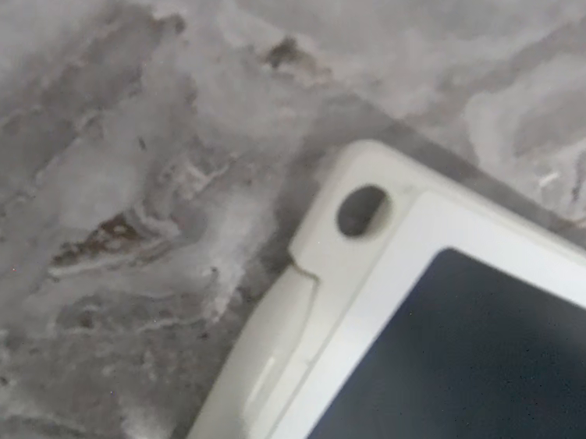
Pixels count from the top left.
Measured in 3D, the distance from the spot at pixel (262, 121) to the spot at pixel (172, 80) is 0.013 m.
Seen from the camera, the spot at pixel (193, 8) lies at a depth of 0.062 m.
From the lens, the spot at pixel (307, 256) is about 0.077 m away.
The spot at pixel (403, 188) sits 0.078 m from the camera.
